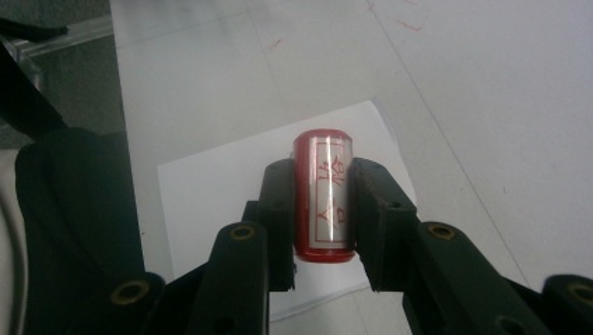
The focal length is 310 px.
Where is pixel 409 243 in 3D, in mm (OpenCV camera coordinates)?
(27, 19, 73)

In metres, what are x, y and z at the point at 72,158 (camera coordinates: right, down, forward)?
(-0.219, -0.008, 0.295)

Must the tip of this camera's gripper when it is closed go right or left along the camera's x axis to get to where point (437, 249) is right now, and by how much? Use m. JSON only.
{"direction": "right", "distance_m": 0.021}

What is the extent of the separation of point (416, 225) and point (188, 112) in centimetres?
17.7

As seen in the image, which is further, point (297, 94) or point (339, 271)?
point (297, 94)

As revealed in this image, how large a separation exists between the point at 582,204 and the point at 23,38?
128.2 cm

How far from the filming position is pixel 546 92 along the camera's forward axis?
20.4cm

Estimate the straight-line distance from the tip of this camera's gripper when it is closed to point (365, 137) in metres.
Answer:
0.095

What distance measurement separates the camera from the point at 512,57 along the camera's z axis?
215 millimetres

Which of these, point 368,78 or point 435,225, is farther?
point 368,78

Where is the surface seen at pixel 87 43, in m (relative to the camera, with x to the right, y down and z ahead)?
(-0.659, -0.390, 0.952)

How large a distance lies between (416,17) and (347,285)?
0.202 meters

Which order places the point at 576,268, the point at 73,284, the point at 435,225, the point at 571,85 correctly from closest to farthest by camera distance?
the point at 435,225, the point at 576,268, the point at 571,85, the point at 73,284

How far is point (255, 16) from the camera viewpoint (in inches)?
9.34

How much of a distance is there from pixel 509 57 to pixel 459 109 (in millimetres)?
60

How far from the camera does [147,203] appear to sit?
18.6cm

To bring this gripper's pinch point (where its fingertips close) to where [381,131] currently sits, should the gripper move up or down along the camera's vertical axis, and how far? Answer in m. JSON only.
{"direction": "up", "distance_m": 0.029}

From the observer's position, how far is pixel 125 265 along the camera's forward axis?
27.9 cm

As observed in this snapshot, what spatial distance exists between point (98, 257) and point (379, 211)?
0.954 ft

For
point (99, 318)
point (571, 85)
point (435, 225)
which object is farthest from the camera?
point (571, 85)

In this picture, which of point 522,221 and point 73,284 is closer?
point 522,221

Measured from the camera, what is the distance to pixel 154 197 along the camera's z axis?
0.613ft

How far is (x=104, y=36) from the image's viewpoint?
37.79 inches

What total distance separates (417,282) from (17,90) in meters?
0.458

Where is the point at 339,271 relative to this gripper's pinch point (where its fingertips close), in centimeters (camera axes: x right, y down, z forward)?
(1.5, 5.1, 5.5)

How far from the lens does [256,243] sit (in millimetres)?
67

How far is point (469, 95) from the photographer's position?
0.205 metres
